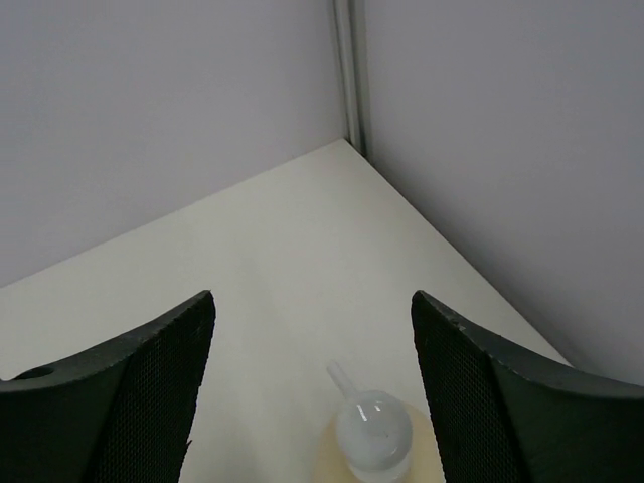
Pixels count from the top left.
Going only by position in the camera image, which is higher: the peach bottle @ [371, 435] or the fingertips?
the fingertips
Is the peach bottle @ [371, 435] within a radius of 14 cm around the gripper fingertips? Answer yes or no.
yes
